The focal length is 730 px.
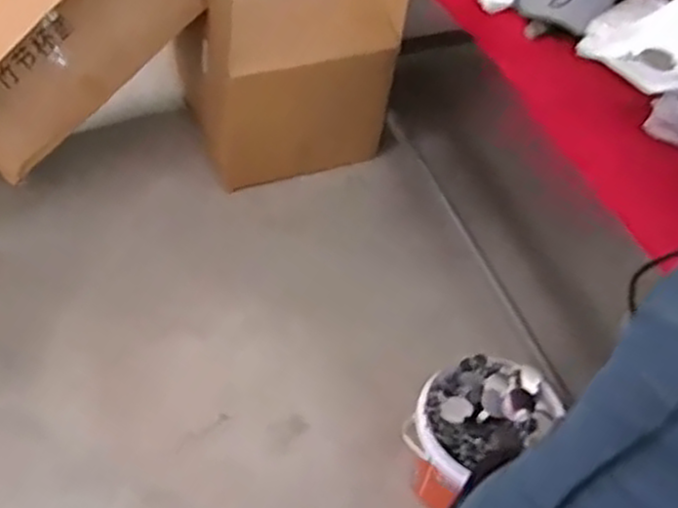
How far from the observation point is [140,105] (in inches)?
77.73

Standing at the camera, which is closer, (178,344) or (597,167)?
(597,167)

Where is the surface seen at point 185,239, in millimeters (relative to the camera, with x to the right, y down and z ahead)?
(-374, -35, 1746)

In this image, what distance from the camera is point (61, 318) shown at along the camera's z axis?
159.0 centimetres

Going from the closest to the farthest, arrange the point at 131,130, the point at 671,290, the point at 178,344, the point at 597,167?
1. the point at 671,290
2. the point at 597,167
3. the point at 178,344
4. the point at 131,130

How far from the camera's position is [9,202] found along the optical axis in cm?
169.4

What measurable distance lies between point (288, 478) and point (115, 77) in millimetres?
978

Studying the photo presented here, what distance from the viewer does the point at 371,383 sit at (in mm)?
1575

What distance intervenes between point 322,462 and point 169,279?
1.818 feet

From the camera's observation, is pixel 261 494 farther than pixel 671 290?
Yes

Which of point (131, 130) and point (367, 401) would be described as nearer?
point (367, 401)

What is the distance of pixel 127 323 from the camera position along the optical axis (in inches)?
63.66

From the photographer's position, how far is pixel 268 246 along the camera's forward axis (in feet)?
5.770

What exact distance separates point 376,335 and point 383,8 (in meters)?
0.786

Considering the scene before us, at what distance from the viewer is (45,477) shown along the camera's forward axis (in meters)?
1.461

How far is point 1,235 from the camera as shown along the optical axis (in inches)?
64.80

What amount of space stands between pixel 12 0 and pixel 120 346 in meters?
0.744

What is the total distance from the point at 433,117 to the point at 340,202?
0.331 meters

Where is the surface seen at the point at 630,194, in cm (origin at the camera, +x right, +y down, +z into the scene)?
(47.0, -9.6, 125.1)

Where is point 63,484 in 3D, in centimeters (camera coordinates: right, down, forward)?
(-57.3, 47.9, 146.1)

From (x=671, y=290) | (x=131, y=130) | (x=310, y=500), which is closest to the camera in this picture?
(x=671, y=290)

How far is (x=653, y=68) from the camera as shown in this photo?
3.890 feet

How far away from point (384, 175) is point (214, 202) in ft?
1.481
